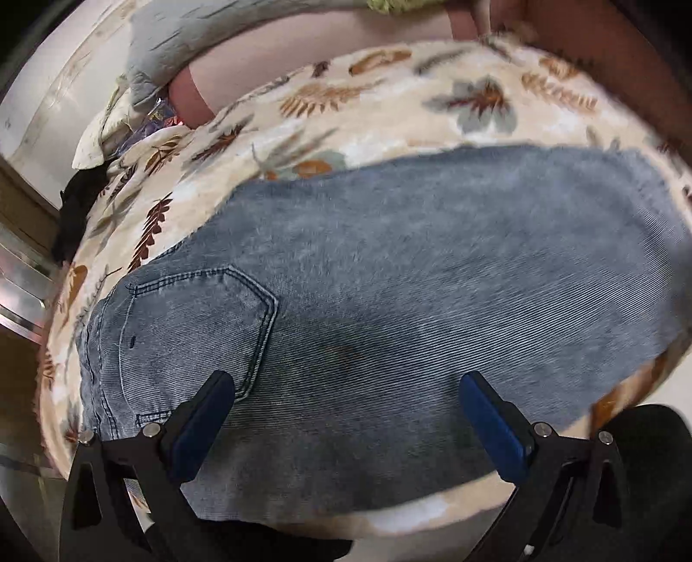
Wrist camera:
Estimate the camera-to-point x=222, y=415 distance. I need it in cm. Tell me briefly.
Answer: 9.1 cm.
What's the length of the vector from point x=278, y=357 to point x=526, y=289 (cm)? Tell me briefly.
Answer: Somewhere around 14.6 cm.
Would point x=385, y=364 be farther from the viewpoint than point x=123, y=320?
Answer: nope
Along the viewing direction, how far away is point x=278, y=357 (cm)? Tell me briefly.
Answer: Approximately 14.4 cm.
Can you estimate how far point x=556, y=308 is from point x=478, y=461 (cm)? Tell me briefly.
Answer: Just about 9.3 cm.
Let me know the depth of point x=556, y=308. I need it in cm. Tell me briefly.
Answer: The camera is 11.5 cm from point x=556, y=308.
